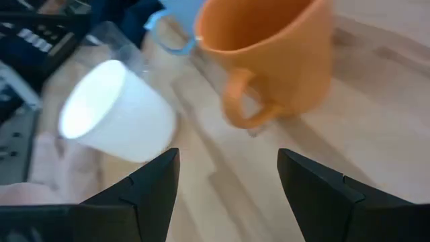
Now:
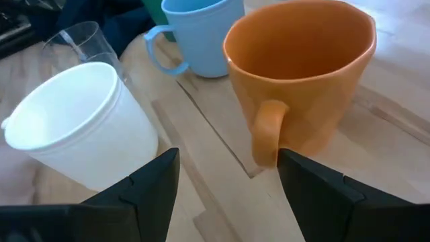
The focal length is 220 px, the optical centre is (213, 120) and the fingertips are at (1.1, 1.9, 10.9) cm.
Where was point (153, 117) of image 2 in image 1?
[172, 96]
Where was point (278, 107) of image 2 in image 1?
[242, 75]
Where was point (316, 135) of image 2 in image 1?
[300, 91]
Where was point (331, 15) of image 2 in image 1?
out of view
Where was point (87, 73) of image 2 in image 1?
[104, 71]
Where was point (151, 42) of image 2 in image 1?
[153, 29]
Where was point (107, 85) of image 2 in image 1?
[118, 79]
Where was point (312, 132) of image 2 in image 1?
[294, 89]
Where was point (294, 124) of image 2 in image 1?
[270, 86]
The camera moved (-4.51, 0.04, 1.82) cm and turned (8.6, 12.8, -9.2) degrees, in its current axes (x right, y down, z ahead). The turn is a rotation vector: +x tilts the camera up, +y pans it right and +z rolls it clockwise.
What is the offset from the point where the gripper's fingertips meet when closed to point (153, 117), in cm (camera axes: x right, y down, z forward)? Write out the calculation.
Same point in image 1: (172, 96)
Lens distortion: small
Corrected for the turn = (172, 96) rotated by (-8.6, -12.8, 9.2) degrees = (121, 118)
Parallax in x = 121 − 153 = -32 px
Pixels from centre = 121 − 213 = -92 px
Depth = (focal length × move right − pixels from centre × move ahead) / parallax = (220 × (-4.51) − (-92) × 1.82) / (-32) = (-992.2 − (-167.44)) / (-32) = -824.76 / (-32) = 25.8 cm
Right of the camera = (x − centre x) × depth / focal length = (153 − 213) × 25.8 / 220 = -7.0 cm
Down from the camera = (y − centre y) × depth / focal length = (117 − 120) × 25.8 / 220 = -0.4 cm
Offset = (right, down, depth) − fingertips = (-7.0, -0.4, 25.8) − (1.1, 1.9, 10.9) = (-8.1, -2.3, 14.9) cm
Is that point where the fingertips would close? no
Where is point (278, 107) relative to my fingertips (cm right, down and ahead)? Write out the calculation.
Same point in image 1: (242, 75)
Lens distortion: small
Corrected for the turn = (242, 75) rotated by (-8.6, -12.8, 9.2) degrees = (197, 110)
Parallax in x = 197 − 278 = -81 px
Pixels from centre = 197 − 213 = -16 px
Depth = (focal length × move right − pixels from centre × move ahead) / parallax = (220 × (-4.51) − (-16) × 1.82) / (-81) = (-992.2 − (-29.12)) / (-81) = -963.08 / (-81) = 11.9 cm
Right of the camera = (x − centre x) × depth / focal length = (278 − 213) × 11.9 / 220 = 3.5 cm
Down from the camera = (y − centre y) × depth / focal length = (107 − 120) × 11.9 / 220 = -0.7 cm
Offset = (right, down, depth) − fingertips = (3.5, -0.7, 11.9) − (1.1, 1.9, 10.9) = (2.4, -2.6, 1.0) cm
Is that point where the fingertips would close? no
